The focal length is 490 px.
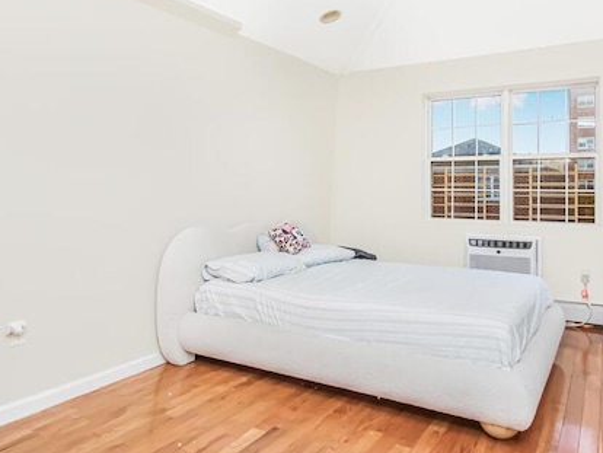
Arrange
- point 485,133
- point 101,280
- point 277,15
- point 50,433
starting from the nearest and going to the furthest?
point 50,433
point 101,280
point 277,15
point 485,133

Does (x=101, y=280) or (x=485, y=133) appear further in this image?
(x=485, y=133)

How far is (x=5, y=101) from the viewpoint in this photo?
7.94 ft

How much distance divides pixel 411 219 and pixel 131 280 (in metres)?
2.73

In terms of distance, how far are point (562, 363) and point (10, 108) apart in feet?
11.6

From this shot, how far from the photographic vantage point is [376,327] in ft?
8.38

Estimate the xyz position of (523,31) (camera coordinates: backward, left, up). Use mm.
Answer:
(-4028, -1866, 1637)

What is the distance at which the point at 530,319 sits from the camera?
2.65 meters

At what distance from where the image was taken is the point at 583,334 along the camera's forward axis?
3835 millimetres

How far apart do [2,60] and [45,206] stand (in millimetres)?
718

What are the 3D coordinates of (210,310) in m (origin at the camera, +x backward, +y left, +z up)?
(-3.18, 0.57, -0.54)

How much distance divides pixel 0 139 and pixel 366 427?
221 centimetres

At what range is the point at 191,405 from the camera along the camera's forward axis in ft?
8.59

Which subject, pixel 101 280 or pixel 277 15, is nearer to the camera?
pixel 101 280

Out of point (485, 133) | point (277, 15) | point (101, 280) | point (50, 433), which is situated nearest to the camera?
point (50, 433)

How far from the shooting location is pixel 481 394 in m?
2.16

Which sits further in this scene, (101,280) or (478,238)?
(478,238)

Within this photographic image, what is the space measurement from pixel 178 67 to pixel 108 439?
225cm

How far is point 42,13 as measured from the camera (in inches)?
100

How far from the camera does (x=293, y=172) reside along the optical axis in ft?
14.9

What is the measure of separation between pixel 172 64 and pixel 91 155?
863mm

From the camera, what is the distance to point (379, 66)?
4886mm

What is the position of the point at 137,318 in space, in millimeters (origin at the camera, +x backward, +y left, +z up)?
(-3121, 1009, -567)
